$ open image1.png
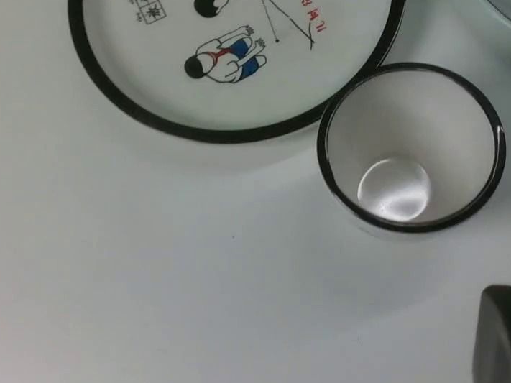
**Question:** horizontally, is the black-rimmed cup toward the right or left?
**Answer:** right

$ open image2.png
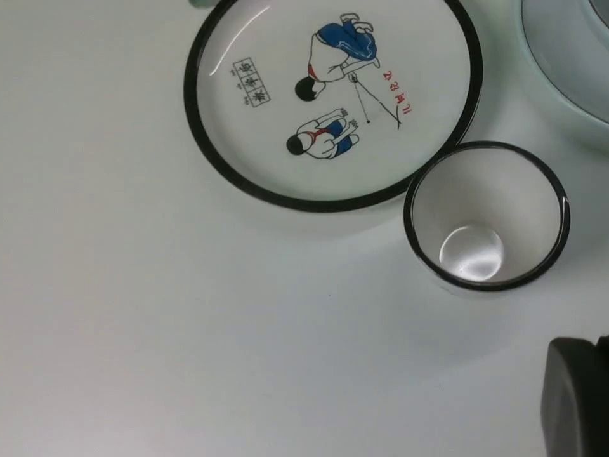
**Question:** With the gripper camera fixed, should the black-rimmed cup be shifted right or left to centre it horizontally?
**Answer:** left

